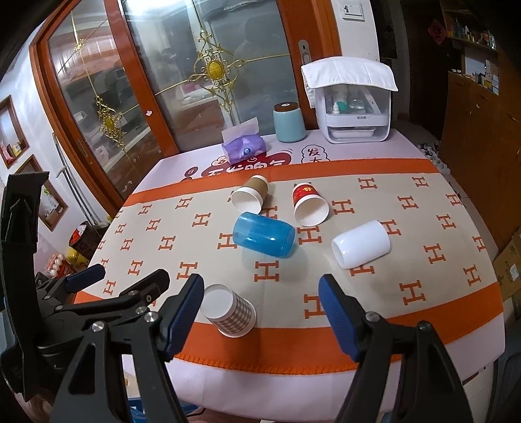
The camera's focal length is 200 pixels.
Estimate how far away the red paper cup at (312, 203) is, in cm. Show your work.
True span ≈ 6.8 cm
Edges: (293, 206), (327, 201)
Span in the image = √((327 - 293)² + (206 - 201)²) = 34 px
Distance = focal length × true span / span in the image = 200 × 6.8 / 34 = 40.0 cm
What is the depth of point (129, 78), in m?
0.554
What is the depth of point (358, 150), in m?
0.566
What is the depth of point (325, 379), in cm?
21.2
